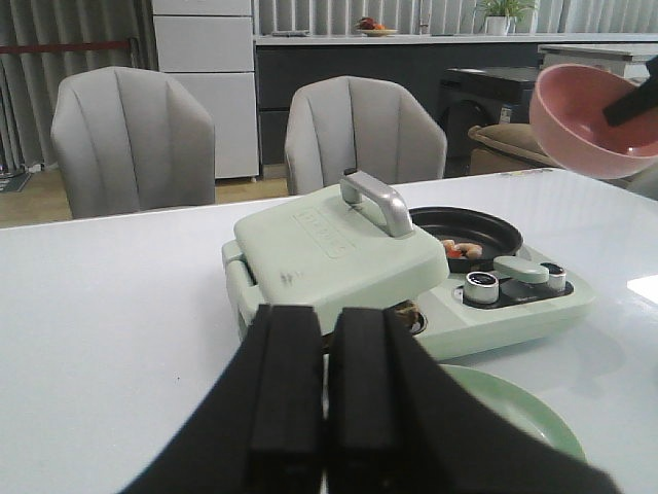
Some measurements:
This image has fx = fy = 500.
How far back from the lens is pixel (68,156)?
1.480 m

So how far away from us is pixel (411,169) in this picture?
1.489 m

I want to know how far pixel (148,308) is from the camera.
0.606 m

Compute the depth of pixel (329,434) in camera coordinates.
0.087 m

Of pixel (192,44) and pixel (386,205), which has the smaller depth?
pixel (386,205)

Can you tell how far pixel (458,291) is from the camera?
0.526 m

